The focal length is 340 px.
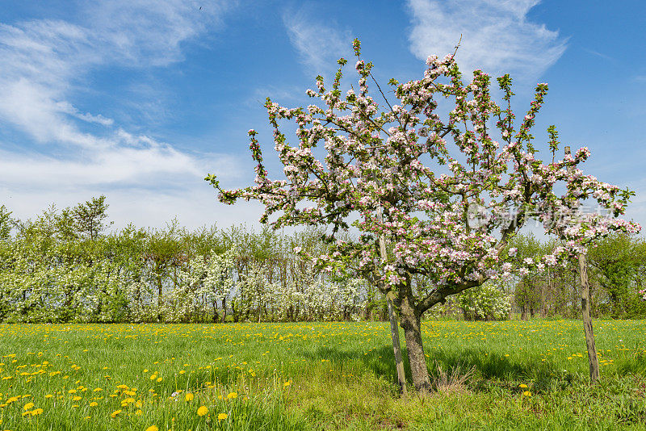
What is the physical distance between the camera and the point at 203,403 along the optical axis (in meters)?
3.74

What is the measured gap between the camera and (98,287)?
24234mm

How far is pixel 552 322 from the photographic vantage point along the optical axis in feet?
66.1

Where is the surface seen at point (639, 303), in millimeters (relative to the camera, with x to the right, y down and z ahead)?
(24982, 6987, 26859)

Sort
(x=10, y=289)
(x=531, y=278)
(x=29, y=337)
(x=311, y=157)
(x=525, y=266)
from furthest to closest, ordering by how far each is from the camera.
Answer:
(x=531, y=278), (x=10, y=289), (x=29, y=337), (x=311, y=157), (x=525, y=266)

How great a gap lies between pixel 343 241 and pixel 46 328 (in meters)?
17.3

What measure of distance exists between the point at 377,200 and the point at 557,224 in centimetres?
300

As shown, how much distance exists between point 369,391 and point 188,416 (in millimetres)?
3887

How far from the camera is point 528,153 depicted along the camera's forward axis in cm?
570

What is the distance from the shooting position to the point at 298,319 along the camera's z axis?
27406mm

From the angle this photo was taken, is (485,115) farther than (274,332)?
No

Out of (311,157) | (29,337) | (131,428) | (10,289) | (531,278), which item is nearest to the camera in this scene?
(131,428)

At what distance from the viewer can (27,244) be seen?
2592 cm

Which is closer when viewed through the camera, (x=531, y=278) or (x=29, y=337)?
(x=29, y=337)

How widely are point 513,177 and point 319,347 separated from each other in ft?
20.7

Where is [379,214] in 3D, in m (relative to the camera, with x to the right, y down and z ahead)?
(1.06, -0.02, 6.40)

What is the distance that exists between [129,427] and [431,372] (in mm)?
5900

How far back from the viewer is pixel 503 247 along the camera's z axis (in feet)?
19.4

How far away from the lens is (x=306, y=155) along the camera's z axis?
6582 millimetres

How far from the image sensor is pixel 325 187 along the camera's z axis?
6.85m

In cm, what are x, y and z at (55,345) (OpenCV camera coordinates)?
(-756, 368, 960)

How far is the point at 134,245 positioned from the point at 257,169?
23.6 meters
